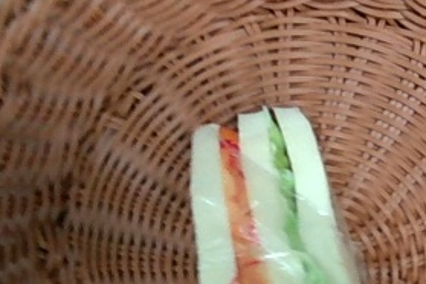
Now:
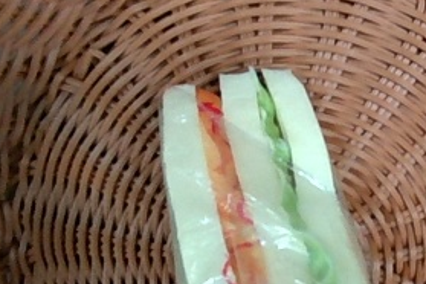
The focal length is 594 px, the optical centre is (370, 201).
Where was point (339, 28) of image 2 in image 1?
[347, 68]
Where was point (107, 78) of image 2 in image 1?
[147, 116]
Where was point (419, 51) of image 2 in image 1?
[416, 86]
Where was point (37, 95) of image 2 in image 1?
[85, 132]
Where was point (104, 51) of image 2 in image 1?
[144, 92]
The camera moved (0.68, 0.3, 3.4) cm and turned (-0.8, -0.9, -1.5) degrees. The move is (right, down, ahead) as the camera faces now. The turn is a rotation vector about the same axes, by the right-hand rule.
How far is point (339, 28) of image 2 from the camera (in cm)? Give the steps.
Match in image 1: (347, 68)
Lens distortion: small
Without the rotation = (347, 68) rotated by (0.8, 0.9, 1.5) degrees = (360, 59)
Shift in y = 59 − 28 = 31 px
Pixels from centre = 59 − 201 = -142 px
Depth = (focal length × move down − pixels from centre × move ahead) ÷ shift = (594 × 0.3 − (-142) × 3.4) ÷ 31 = (178.2 − (-482.8)) ÷ 31 = 661 ÷ 31 = 21.3 cm
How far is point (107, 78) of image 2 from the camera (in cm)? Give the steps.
Match in image 1: (147, 116)
Lens distortion: small
Without the rotation = (147, 116) rotated by (0.8, 0.9, 1.5) degrees = (160, 102)
Shift in x = 160 − 107 = 53 px
Pixels from centre = 160 − 370 = -210 px
Depth = (focal length × move right − pixels from centre × move ahead) ÷ shift = (594 × 0.68 − (-210) × 3.4) ÷ 53 = (403.92 − (-714)) ÷ 53 = 1117.92 ÷ 53 = 21.1 cm
